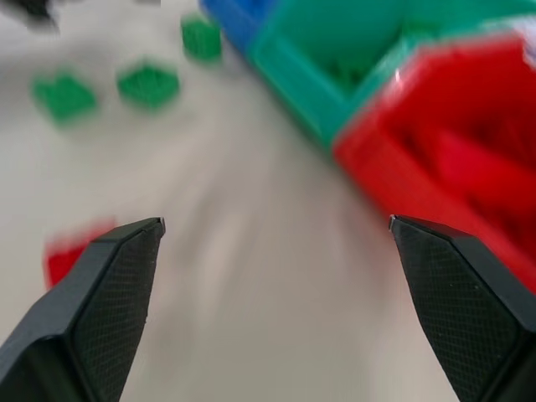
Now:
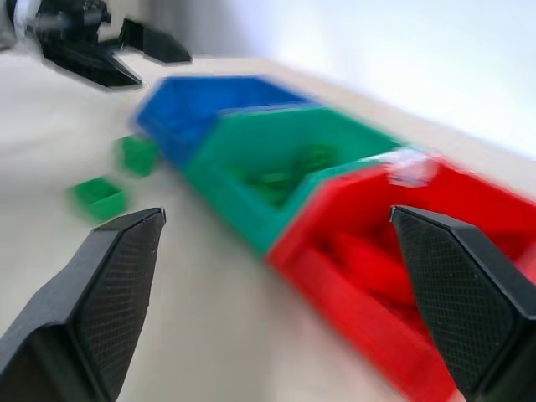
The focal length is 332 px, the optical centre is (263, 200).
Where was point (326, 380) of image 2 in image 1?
[390, 296]
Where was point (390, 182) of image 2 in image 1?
[524, 58]
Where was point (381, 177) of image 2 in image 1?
[508, 46]
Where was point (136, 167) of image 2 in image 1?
[199, 53]
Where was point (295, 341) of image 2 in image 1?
[358, 249]
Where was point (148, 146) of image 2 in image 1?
[210, 27]
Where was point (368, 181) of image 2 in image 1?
[487, 52]
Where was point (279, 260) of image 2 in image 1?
[348, 155]
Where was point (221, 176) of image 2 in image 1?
[287, 56]
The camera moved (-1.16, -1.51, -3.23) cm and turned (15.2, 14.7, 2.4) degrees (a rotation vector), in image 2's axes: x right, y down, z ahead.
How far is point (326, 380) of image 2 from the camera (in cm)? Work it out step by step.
In image 1: (390, 296)
Lens distortion: small
With the camera's turn undone = (390, 296) rotated by (-15.2, -14.7, -2.4) degrees = (314, 387)
Disparity in x = 314 − 326 = -12 px
Pixels from centre = 314 − 263 = 51 px
Depth = (focal length × move right − pixels from centre × move ahead) ÷ disparity = (332 × (-1.16) − 51 × (-3.23)) ÷ (-12) = (-385.12 − (-164.73)) ÷ (-12) = -220.39 ÷ (-12) = 18.4 cm
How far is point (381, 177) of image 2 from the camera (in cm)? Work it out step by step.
In image 1: (508, 46)
Lens distortion: small
With the camera's turn undone = (508, 46) rotated by (-15.2, -14.7, -2.4) degrees = (379, 150)
Disparity in y = 150 − 177 = -27 px
Pixels from centre = 150 − 200 = -50 px
Depth = (focal length × move down − pixels from centre × move ahead) ÷ disparity = (332 × (-1.51) − (-50) × (-3.23)) ÷ (-27) = (-501.32 − 161.5) ÷ (-27) = -662.82 ÷ (-27) = 24.5 cm
